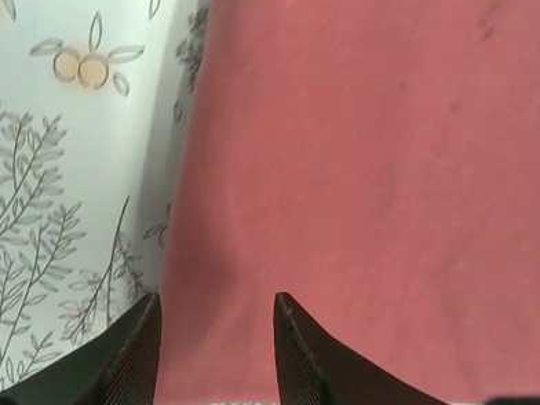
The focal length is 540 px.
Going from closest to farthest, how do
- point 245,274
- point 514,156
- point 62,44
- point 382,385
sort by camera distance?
1. point 382,385
2. point 62,44
3. point 245,274
4. point 514,156

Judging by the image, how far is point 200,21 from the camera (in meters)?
0.171

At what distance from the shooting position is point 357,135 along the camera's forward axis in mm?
185

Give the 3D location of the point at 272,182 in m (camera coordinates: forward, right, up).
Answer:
(0.180, 0.000, 0.006)

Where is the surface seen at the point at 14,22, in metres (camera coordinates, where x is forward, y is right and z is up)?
(0.155, -0.075, 0.053)

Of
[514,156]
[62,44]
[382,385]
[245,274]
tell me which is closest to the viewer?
[382,385]

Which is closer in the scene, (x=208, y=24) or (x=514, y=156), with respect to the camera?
(x=208, y=24)

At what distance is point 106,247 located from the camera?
0.174 meters

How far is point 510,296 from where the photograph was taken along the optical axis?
212mm

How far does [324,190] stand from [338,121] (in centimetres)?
2.3

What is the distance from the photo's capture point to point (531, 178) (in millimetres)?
207

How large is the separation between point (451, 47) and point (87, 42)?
11.8 cm

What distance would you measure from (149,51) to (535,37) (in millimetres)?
132

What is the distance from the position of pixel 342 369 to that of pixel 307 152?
0.100 meters

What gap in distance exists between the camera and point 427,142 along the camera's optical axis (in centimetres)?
19.2

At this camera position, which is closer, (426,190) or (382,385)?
(382,385)

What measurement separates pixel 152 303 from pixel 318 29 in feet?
0.326

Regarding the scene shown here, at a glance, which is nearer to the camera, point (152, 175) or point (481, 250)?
point (152, 175)

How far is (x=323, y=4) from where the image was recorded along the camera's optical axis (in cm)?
17.2

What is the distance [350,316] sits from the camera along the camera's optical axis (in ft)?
0.649

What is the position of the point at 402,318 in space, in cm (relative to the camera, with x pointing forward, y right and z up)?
(20.4, 4.9, -4.4)

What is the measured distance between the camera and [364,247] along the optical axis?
0.194 metres

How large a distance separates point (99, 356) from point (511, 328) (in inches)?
6.82
